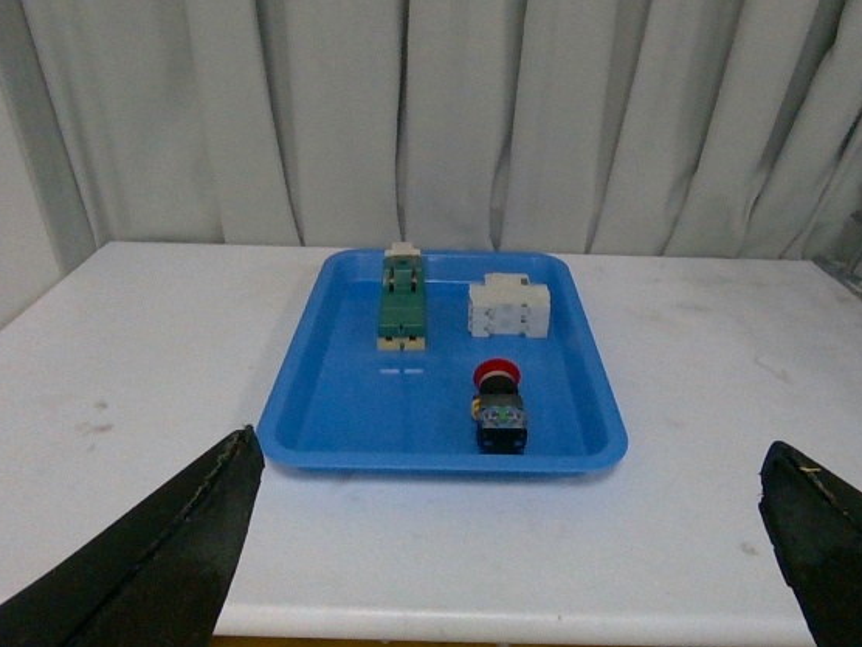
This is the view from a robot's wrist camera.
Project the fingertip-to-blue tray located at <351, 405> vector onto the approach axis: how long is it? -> Approx. 32.1 centimetres.
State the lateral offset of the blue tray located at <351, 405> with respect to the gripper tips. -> Left 8.6 centimetres.
